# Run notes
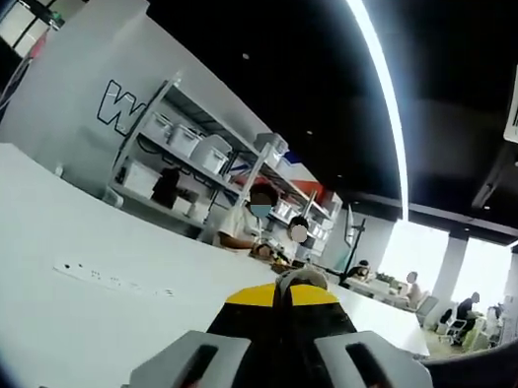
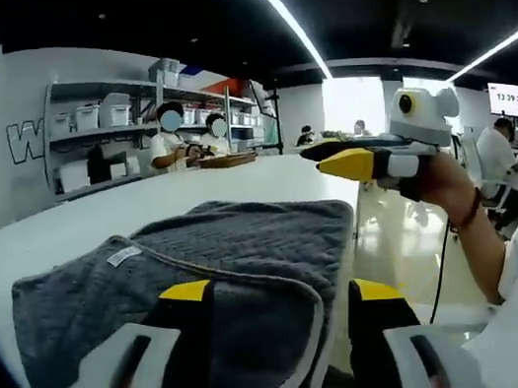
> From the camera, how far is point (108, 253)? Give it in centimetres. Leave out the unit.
25
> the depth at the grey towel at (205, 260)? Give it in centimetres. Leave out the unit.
25
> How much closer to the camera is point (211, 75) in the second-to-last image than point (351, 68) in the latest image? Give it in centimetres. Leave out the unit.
167
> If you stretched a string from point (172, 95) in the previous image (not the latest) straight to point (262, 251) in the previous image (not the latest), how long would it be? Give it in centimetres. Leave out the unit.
186
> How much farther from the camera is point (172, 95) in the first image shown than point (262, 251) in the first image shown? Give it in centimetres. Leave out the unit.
46
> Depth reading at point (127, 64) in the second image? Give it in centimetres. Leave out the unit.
224
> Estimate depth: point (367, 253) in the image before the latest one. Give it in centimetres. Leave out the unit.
480
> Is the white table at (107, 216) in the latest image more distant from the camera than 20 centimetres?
Yes
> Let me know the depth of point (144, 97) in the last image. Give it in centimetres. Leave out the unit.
263
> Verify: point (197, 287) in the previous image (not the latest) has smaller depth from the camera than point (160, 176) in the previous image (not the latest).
Yes
